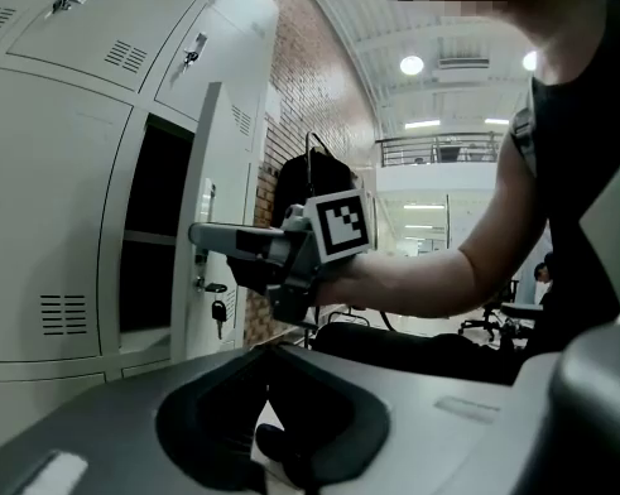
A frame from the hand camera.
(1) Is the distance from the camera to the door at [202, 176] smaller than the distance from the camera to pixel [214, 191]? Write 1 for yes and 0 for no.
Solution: 1
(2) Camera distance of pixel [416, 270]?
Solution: Around 0.23 m
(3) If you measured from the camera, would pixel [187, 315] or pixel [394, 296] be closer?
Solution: Pixel [187, 315]
